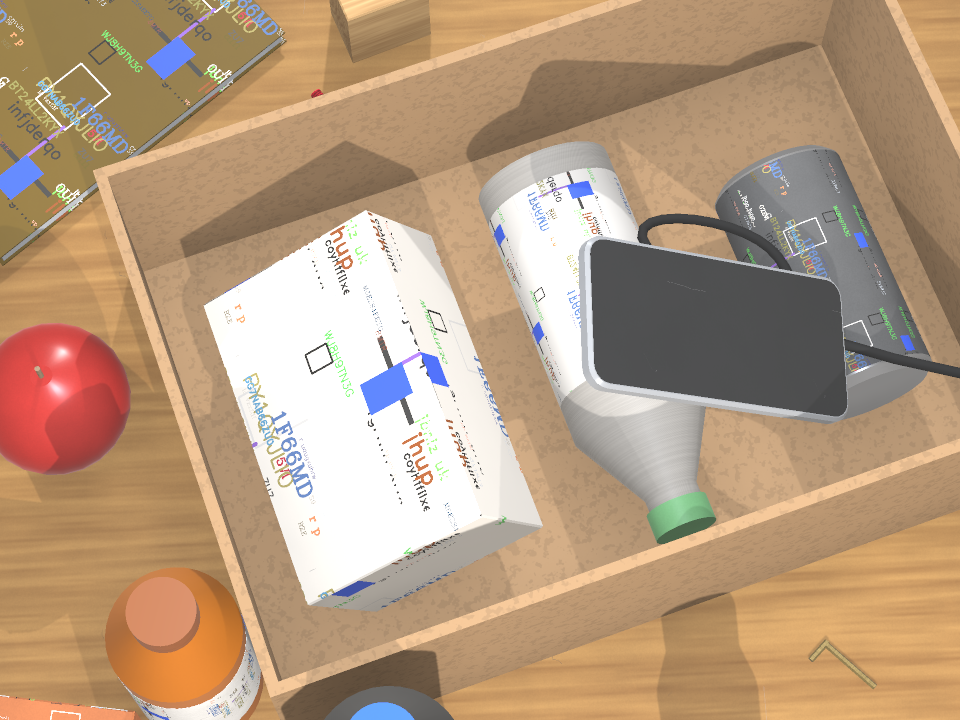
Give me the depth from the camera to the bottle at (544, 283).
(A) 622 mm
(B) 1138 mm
B

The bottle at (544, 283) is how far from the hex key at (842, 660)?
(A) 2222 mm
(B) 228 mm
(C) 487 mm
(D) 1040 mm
B

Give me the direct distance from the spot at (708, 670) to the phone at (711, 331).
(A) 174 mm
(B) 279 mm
A

